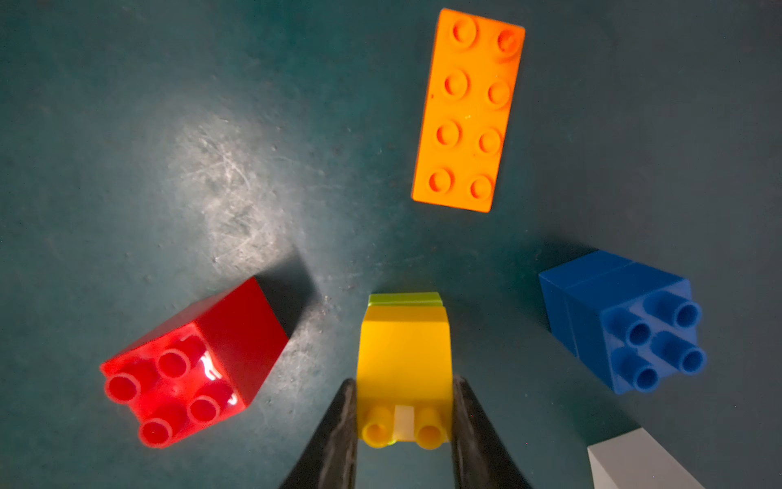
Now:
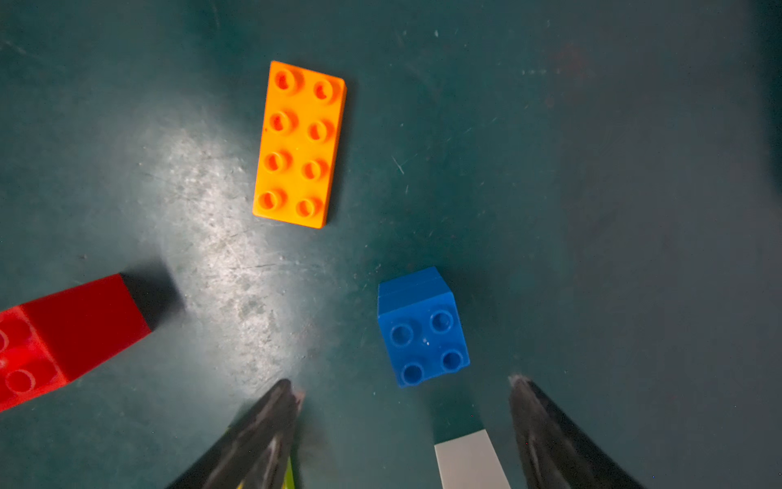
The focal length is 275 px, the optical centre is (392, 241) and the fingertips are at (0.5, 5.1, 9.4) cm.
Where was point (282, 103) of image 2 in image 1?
[456, 61]
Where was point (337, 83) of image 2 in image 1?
[518, 33]
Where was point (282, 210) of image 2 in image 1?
[450, 192]
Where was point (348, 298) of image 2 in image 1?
[502, 291]
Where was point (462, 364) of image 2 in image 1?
[703, 365]
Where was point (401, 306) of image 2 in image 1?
[630, 298]
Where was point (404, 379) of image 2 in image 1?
[636, 384]
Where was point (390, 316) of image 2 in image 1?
[619, 311]
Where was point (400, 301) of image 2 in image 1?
[616, 292]
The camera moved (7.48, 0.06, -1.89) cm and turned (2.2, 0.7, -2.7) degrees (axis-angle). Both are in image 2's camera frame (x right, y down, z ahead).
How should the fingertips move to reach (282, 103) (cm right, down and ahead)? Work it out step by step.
Match in image 1: (456, 61)
Lens distortion: small
Without the rotation = (456, 61) rotated by (-2.2, -0.7, 2.7) degrees = (459, 79)
Parallax in x = 459 - 282 = 177 px
Pixels from centre = 459 - 392 = 67 px
Depth = (focal length · move right - pixels from centre · move ahead) / parallax = (275 · 7.48 - 67 · (-1.89)) / 177 = (2057 - (-126.63)) / 177 = 2183.63 / 177 = 12.3 cm
Right of the camera ≈ -5.0 cm
Down from the camera ≈ -5.8 cm
From the fingertips = (right, down, depth) - fingertips = (-5.0, -5.8, 12.3) - (0.5, 5.1, 9.4) = (-5.5, -10.9, 2.9) cm
Would closing now pinch that exact spot? no
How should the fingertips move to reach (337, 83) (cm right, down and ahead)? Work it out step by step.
Match in image 1: (518, 33)
Lens distortion: small
Without the rotation = (518, 33) rotated by (-2.2, -0.7, 2.7) degrees = (520, 56)
Parallax in x = 520 - 337 = 183 px
Pixels from centre = 520 - 392 = 128 px
Depth = (focal length · move right - pixels from centre · move ahead) / parallax = (275 · 7.48 - 128 · (-1.89)) / 183 = (2057 - (-241.92)) / 183 = 2298.92 / 183 = 12.6 cm
Right of the camera ≈ -2.6 cm
Down from the camera ≈ -6.8 cm
From the fingertips = (right, down, depth) - fingertips = (-2.6, -6.8, 12.6) - (0.5, 5.1, 9.4) = (-3.1, -11.9, 3.2) cm
Would closing now pinch that exact spot? no
